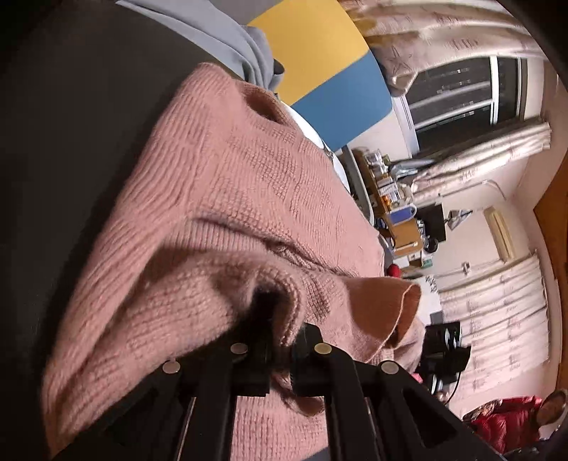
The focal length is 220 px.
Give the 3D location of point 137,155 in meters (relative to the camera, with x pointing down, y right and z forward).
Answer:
(-0.054, -0.085, 0.102)

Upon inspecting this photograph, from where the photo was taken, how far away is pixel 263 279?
0.094 m

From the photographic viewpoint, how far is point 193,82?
10.7 cm

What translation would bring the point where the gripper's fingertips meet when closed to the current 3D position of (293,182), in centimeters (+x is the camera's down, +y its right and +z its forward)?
(-8.3, 1.0, 3.1)

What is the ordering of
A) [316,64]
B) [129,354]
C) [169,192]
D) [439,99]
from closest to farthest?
[129,354] < [169,192] < [316,64] < [439,99]

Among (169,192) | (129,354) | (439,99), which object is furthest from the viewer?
(439,99)

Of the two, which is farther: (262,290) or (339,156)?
(339,156)

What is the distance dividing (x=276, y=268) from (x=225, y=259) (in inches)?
0.91

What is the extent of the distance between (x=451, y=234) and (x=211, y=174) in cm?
333.3

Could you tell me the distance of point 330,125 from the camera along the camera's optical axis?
2.843ft

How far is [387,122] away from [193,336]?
5.110ft

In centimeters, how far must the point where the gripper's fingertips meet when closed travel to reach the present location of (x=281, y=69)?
72.6

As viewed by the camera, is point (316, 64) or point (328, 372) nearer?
point (328, 372)

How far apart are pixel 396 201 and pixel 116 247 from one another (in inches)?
67.26

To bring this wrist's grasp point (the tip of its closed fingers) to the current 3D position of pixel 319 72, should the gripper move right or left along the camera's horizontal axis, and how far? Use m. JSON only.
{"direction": "right", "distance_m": 0.151}

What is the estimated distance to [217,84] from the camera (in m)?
0.121

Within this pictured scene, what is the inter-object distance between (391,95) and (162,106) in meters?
1.150

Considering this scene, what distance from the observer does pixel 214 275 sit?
0.092 meters

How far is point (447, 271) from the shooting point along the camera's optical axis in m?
2.425

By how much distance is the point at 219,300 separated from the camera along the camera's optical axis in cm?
9.1

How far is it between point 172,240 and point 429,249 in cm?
285.2

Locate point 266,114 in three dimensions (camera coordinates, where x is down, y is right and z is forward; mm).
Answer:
(-122, -12, 177)

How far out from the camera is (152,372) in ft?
0.213

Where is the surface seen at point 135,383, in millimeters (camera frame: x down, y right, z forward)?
(53, -56, 58)

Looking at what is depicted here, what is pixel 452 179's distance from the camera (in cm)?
131.7

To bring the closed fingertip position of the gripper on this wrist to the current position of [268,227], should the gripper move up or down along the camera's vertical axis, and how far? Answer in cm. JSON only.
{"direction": "up", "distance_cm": 4.5}

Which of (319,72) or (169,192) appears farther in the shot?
(319,72)
